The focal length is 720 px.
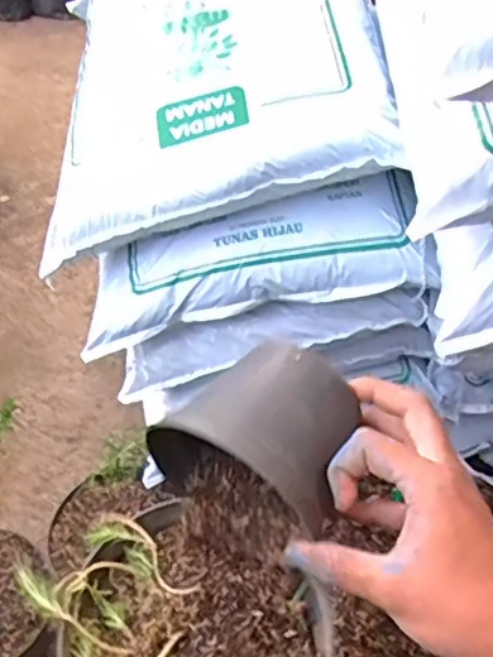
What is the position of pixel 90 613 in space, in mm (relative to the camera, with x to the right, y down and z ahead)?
(-101, 183, 464)

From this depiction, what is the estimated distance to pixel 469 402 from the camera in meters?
0.78

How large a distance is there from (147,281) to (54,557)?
30.2cm

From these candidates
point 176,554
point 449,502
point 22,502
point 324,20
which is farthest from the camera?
point 22,502

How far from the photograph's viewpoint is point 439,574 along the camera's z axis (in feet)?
1.21

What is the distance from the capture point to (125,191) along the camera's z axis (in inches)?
23.26

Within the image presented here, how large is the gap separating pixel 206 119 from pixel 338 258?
160 mm

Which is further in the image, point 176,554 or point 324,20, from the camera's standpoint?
point 324,20

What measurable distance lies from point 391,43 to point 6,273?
2.640ft

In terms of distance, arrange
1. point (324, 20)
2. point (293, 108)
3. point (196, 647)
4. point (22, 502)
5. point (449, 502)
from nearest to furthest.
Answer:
point (449, 502)
point (196, 647)
point (293, 108)
point (324, 20)
point (22, 502)

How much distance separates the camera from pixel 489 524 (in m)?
0.39

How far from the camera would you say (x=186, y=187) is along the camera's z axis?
0.58 meters

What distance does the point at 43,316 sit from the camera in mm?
1116

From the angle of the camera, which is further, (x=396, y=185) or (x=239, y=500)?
(x=396, y=185)

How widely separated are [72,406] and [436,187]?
2.177 feet

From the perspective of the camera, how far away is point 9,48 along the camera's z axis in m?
1.84

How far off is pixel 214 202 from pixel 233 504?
24.5cm

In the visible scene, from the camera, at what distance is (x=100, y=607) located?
1.571 ft

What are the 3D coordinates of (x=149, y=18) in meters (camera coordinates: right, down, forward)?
(-0.093, -0.300, 0.683)

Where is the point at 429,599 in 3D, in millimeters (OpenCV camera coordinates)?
(91, 135, 368)

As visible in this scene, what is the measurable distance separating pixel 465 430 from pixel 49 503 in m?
0.50

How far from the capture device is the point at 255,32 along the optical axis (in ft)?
2.09

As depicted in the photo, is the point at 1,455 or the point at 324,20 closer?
the point at 324,20
